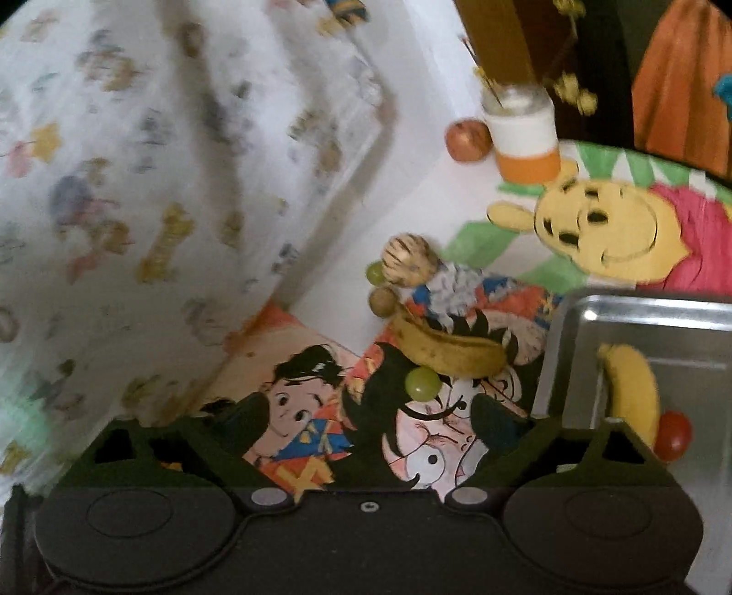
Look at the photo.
Taking depth into account, pixel (75, 360) and pixel (449, 195) are 0.430 metres apart.
From the lens, pixel (111, 257) is about 0.212 metres away.
The range from the camera to pixel (75, 360) is 0.212 metres.
